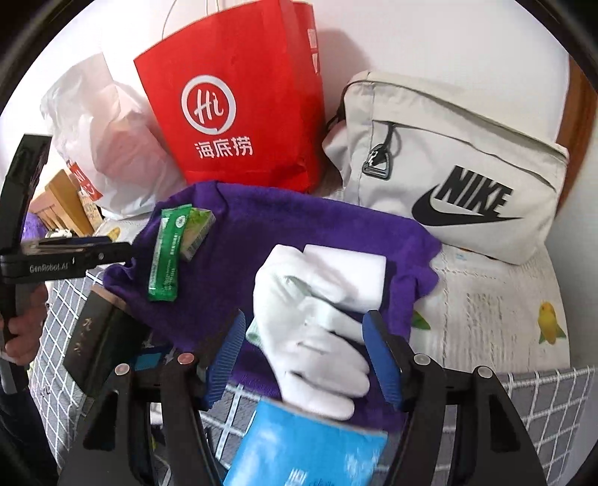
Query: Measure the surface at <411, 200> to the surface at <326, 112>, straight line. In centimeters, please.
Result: Approximately 20.4 cm.
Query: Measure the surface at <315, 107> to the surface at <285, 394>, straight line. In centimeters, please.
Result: Approximately 30.8 cm.
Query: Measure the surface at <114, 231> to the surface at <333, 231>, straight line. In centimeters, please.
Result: Approximately 42.9 cm.
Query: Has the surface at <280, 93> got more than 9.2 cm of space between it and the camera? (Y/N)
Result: Y.
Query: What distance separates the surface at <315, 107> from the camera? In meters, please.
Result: Approximately 0.253 m.
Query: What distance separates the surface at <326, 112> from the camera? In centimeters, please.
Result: Approximately 31.1 cm.
